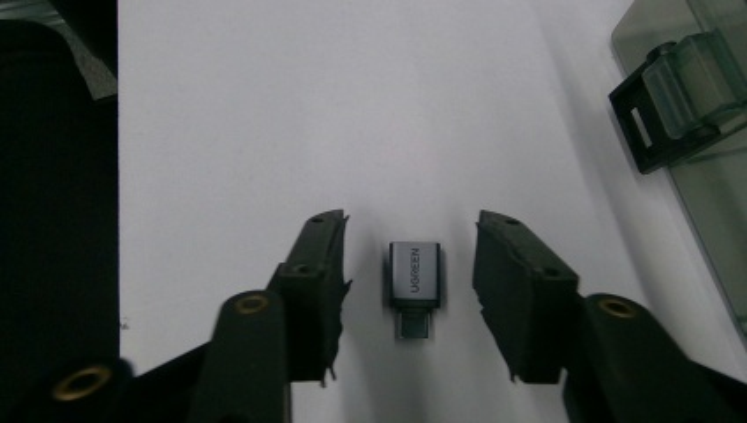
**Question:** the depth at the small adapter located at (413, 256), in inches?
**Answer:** It's about 4 inches away.

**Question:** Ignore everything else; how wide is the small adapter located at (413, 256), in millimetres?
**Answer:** Just about 14 millimetres.

